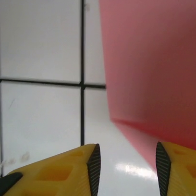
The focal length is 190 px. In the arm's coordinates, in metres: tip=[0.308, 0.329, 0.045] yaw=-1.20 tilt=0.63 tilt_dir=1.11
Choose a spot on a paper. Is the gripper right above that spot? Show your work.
Paper: pixel (191, 61)
Where the gripper would land: (149, 135)
Gap right in the picture: about 0.027 m
Gap up in the picture: about 0.044 m
Picture right, in the arm's axes = (cos(yaw), sin(yaw)) = (cos(-1.20), sin(-1.20)) = (0.362, -0.932)
Picture up, in the arm's axes = (-sin(yaw), cos(yaw)) = (0.932, 0.362)
Move = gap right * picture right + gap up * picture up = 0.027 * (0.362, -0.932) + 0.044 * (0.932, 0.362) = (0.051, -0.009) m
Goal = tip + move = (0.308, 0.329) + (0.051, -0.009) = (0.359, 0.320) m
Length of the move = sqrt(0.051^2 + (-0.009)^2) = 0.052 m
Lined up (within 0.02 m)? 0.052 >= 0.02, so no
